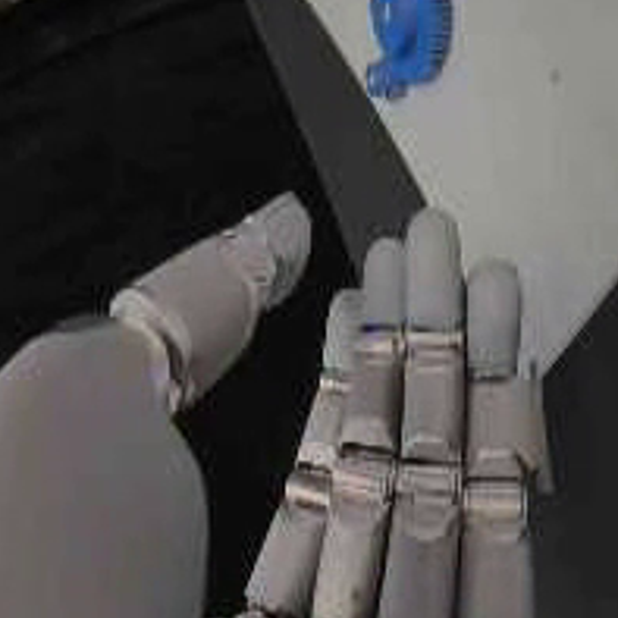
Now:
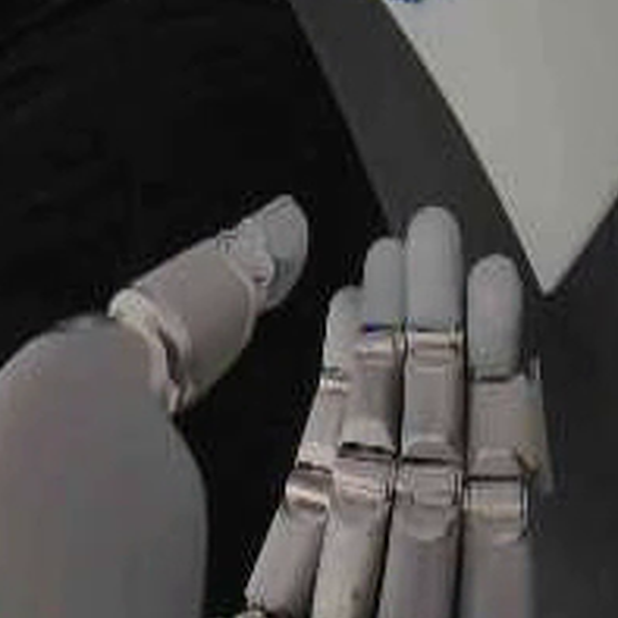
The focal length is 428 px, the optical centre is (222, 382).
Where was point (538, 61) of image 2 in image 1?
[513, 177]
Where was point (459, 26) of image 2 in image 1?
[439, 127]
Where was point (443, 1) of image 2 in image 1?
[424, 101]
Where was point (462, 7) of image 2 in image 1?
[443, 109]
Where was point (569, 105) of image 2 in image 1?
[542, 226]
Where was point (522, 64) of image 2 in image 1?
[498, 177]
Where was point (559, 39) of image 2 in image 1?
[536, 160]
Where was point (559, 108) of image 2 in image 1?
[533, 227]
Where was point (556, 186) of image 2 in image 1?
[527, 302]
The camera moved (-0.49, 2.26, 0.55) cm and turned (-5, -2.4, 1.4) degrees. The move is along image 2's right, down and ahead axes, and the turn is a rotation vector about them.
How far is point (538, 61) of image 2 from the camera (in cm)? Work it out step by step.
Same point in image 1: (513, 177)
Lens distortion: too large to triangulate
Estimated depth ≈ 12.8 cm
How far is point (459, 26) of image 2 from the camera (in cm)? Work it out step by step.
Same point in image 1: (439, 127)
Lens distortion: too large to triangulate
Estimated depth ≈ 17.6 cm
